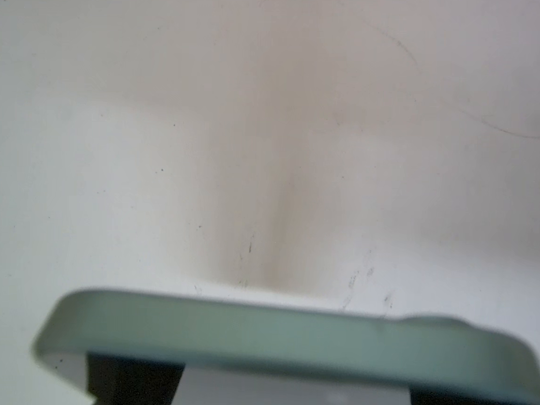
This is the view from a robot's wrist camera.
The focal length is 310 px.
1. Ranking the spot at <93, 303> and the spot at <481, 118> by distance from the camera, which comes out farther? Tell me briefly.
The spot at <481, 118> sits farther back.
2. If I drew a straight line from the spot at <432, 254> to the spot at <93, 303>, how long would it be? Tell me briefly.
It's about 204 millimetres.
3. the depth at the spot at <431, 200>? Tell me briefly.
Its depth is about 203 millimetres.
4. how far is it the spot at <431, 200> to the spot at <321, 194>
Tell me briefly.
My estimate is 73 millimetres.
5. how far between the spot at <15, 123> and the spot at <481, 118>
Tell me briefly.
That's roughly 324 millimetres.
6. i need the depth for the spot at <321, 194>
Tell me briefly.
Roughly 211 millimetres from the viewpoint.
